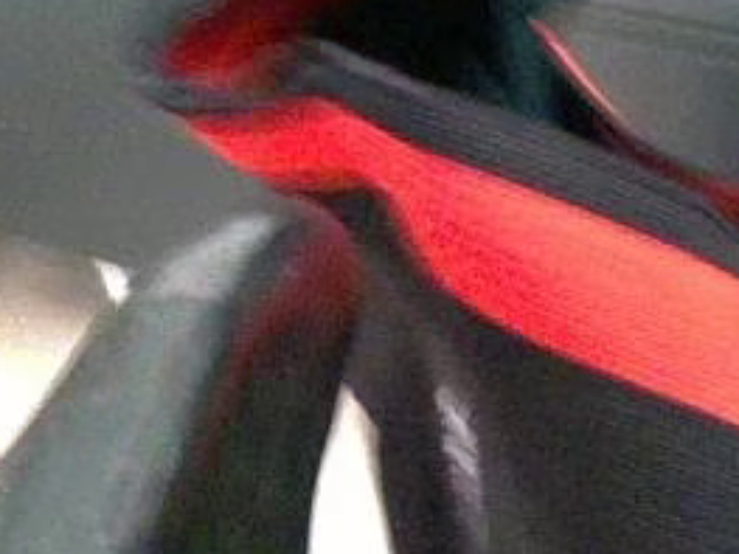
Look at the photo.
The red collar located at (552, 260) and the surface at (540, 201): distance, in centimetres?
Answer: 0.6
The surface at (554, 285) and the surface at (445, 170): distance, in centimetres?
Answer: 1.5
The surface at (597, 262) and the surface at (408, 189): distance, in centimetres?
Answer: 2.0
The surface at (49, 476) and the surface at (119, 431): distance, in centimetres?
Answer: 0.4
